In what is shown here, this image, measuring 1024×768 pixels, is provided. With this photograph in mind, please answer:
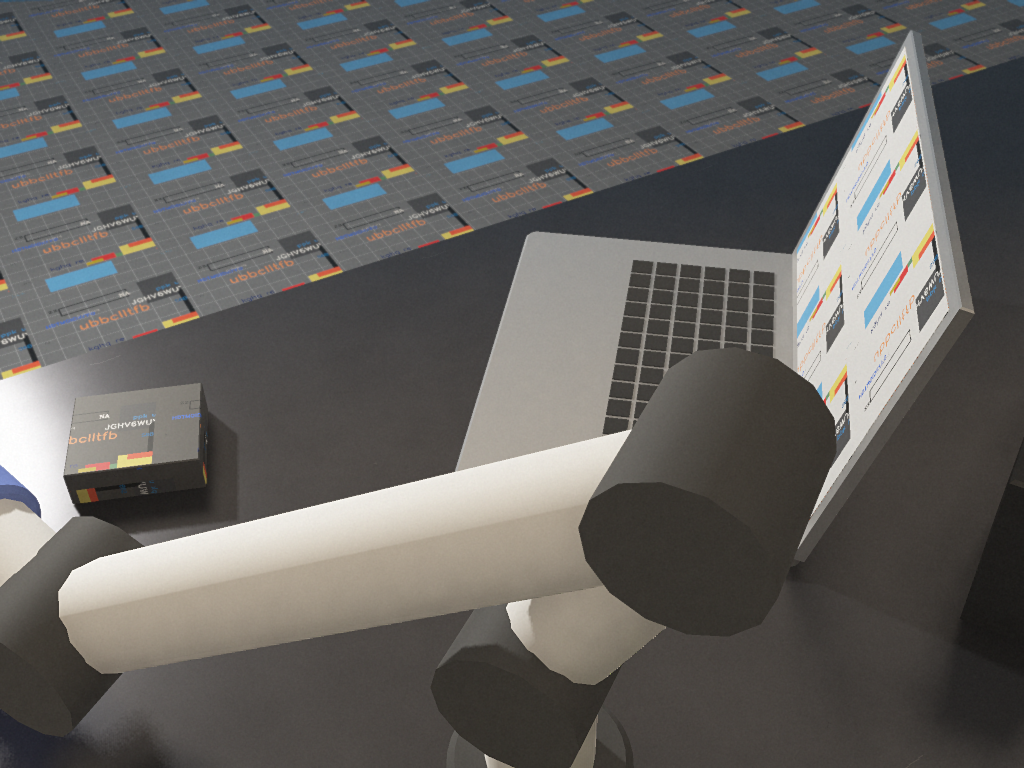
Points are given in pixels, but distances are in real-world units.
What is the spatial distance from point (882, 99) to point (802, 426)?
1.650 ft

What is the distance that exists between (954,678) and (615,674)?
0.245 metres

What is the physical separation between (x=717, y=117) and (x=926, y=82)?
188.0 centimetres

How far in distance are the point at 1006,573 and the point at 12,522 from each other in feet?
1.708

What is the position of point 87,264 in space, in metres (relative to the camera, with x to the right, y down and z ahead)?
(-0.780, -0.220, 2.197)

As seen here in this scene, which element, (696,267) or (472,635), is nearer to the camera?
(472,635)

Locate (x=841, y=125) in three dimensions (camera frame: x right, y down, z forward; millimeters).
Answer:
(315, -247, 1145)

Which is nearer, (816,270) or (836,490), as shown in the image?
(836,490)

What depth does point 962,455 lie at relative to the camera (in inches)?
31.40

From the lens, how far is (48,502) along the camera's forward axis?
2.536 ft

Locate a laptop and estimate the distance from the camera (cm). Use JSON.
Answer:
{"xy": [797, 308], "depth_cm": 88.8}

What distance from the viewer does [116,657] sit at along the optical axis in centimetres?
53.2

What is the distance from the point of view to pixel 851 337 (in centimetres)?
73.7

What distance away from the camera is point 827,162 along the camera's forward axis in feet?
3.583

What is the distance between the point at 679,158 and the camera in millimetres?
2469

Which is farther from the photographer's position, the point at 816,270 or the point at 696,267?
the point at 696,267

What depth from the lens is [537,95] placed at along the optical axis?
268.9 centimetres

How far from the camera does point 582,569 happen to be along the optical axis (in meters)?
0.428
